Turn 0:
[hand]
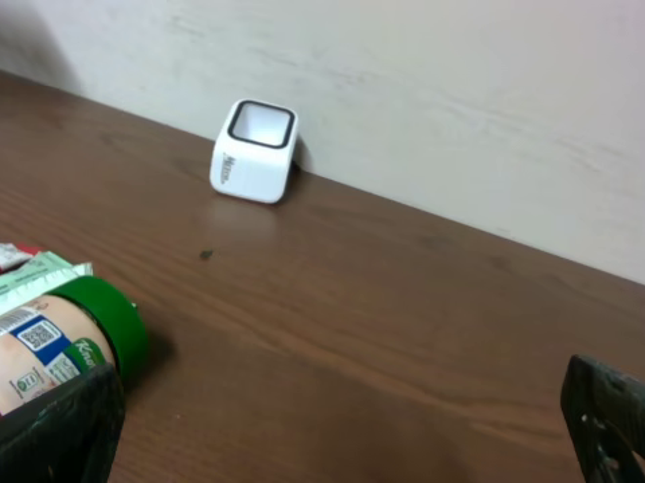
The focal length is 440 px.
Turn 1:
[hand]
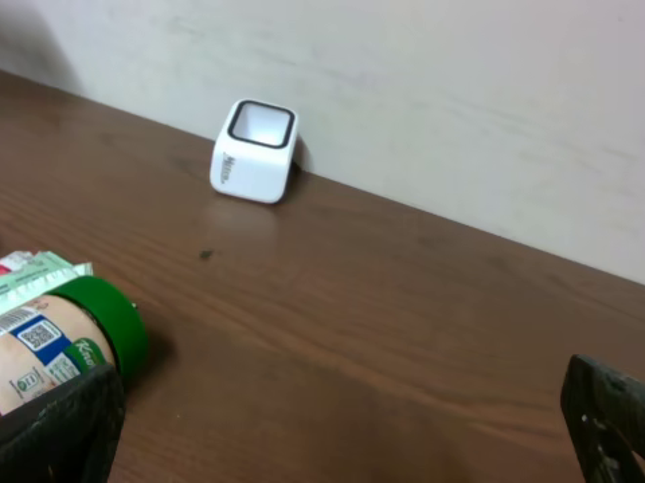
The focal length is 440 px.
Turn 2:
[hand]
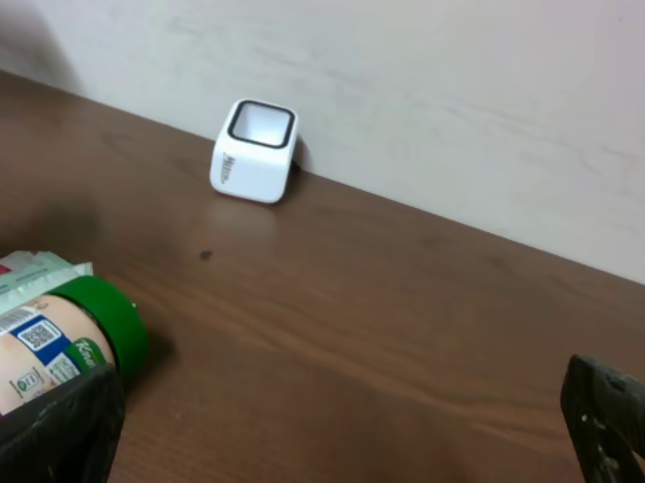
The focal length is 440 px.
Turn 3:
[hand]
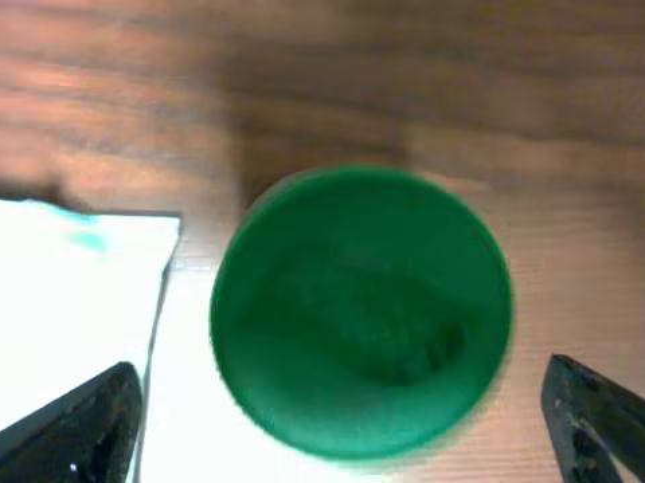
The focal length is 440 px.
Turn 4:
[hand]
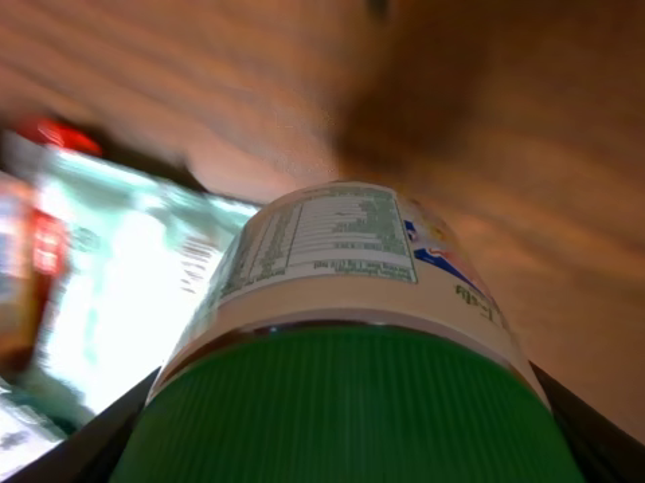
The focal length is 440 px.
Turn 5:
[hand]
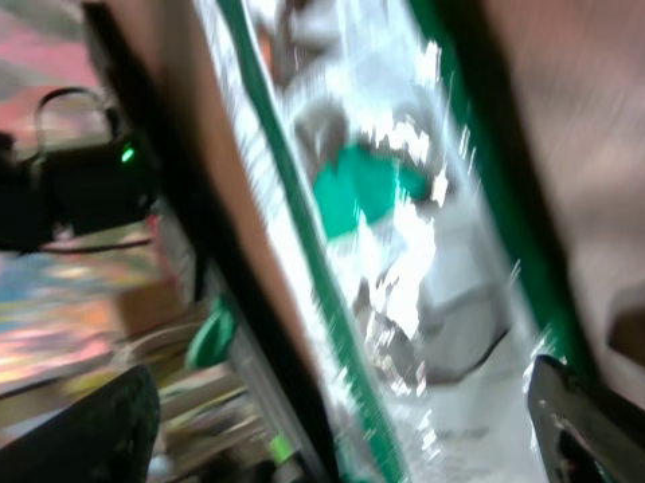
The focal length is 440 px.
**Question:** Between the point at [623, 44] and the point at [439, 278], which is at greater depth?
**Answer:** the point at [439, 278]

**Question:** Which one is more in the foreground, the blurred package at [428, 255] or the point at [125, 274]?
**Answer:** the blurred package at [428, 255]

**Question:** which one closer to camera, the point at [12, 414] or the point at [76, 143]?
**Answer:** the point at [76, 143]

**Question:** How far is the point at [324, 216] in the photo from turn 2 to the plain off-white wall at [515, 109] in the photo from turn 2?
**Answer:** ~26.2 cm

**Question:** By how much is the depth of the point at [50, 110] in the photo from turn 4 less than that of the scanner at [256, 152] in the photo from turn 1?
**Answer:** 30.1 cm

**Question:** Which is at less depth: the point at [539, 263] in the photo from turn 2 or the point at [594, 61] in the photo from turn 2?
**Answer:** the point at [594, 61] in the photo from turn 2

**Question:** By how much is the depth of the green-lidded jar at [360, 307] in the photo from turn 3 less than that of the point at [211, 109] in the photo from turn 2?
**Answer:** 52.1 cm

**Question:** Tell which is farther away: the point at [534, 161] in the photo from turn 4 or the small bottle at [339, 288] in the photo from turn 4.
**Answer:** the point at [534, 161] in the photo from turn 4

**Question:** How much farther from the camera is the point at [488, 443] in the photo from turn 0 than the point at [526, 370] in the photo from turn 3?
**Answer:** 10.2 cm

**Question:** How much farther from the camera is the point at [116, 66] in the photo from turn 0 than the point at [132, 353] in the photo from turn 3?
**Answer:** 44.4 cm

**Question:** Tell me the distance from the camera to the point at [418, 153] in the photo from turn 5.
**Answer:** ~10.4 cm

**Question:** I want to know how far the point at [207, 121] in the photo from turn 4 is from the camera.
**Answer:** ~17.2 cm

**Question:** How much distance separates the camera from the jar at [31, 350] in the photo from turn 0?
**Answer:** ~20.6 cm

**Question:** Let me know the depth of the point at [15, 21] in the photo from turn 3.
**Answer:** ~15.5 cm

